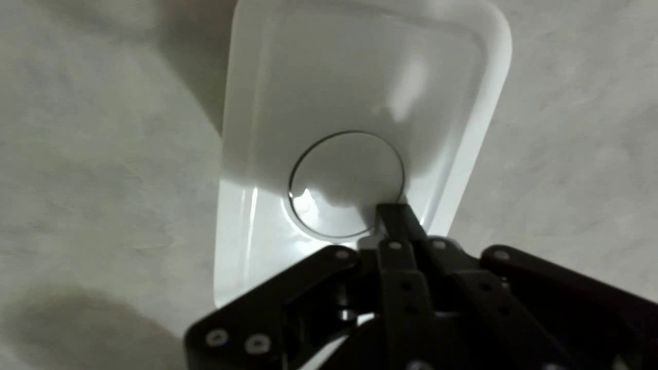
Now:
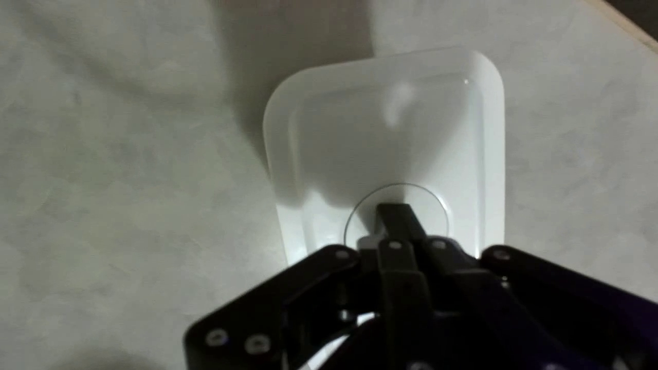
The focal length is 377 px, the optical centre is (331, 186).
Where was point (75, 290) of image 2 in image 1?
[13, 228]
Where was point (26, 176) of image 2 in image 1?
out of view
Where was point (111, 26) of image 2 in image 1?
out of view
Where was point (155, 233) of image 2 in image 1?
[87, 164]
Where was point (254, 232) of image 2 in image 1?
[198, 160]
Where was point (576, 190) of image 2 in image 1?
[555, 102]
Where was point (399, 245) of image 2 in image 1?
on the gripper
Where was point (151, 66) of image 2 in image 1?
out of view
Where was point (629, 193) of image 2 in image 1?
[615, 104]
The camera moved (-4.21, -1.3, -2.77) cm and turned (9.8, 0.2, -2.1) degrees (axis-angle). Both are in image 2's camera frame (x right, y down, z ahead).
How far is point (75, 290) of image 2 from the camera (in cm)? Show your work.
In image 1: (13, 228)
Lens distortion: small
Without the rotation = (13, 228) rotated by (-9.8, -0.2, 2.1) degrees = (-2, 283)
Shift in x = -2 − 75 = -77 px
Pixels from centre = -2 − 331 = -333 px
Depth = (focal length × move right − pixels from centre × move ahead) / shift = (377 × (-4.21) − (-333) × (-2.77)) / (-77) = (-1587.17 − 922.41) / (-77) = -2509.58 / (-77) = 32.6 cm
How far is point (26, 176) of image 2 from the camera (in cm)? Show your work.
In image 1: out of view, so can't triangulate
Depth by eye ≈ 29.4 cm
